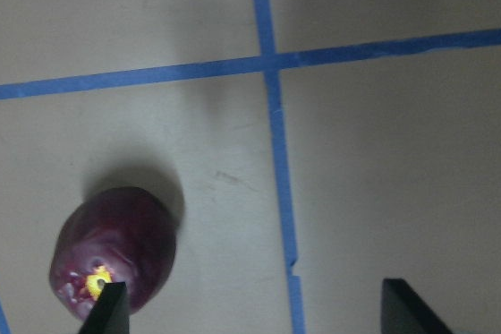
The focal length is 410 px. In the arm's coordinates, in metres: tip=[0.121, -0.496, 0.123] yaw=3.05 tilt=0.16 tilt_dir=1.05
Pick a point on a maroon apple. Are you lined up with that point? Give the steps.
Maroon apple: pixel (114, 251)
Going straight down, the gripper lands at: (251, 177)
Offset right in the picture ~ -0.078 m
Offset up in the picture ~ -0.024 m
Picture right, in the arm's axes = (cos(yaw), sin(yaw)) = (cos(3.05), sin(3.05)) = (-0.996, 0.091)
Picture up, in the arm's axes = (-sin(yaw), cos(yaw)) = (-0.091, -0.996)
Move = offset right * picture right + offset up * picture up = -0.078 * (-0.996, 0.091) + (-0.024) * (-0.091, -0.996) = (0.080, 0.017) m
New position = tip + move = (0.121, -0.496) + (0.080, 0.017) = (0.201, -0.479) m
Length of the move = sqrt(0.080**2 + 0.017**2) = 0.082 m
Lined up (within 0.02 m)? 0.082 >= 0.02, so no
